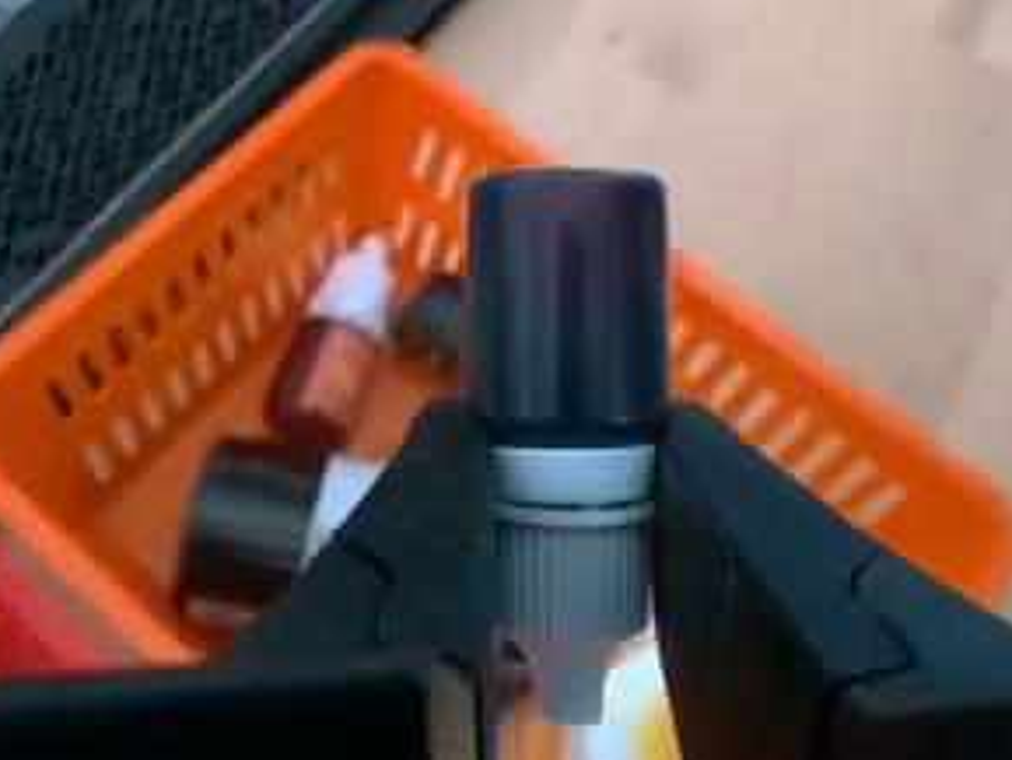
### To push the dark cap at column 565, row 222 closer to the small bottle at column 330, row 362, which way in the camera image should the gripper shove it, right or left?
left

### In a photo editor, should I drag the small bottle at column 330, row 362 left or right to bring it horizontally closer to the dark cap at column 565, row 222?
right

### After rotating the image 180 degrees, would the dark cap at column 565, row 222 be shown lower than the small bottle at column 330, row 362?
yes

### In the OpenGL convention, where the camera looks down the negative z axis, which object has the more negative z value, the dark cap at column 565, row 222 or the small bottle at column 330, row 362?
the small bottle

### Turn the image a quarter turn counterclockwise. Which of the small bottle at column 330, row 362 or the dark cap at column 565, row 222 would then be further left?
the dark cap

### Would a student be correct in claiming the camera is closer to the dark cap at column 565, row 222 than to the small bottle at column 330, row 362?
yes

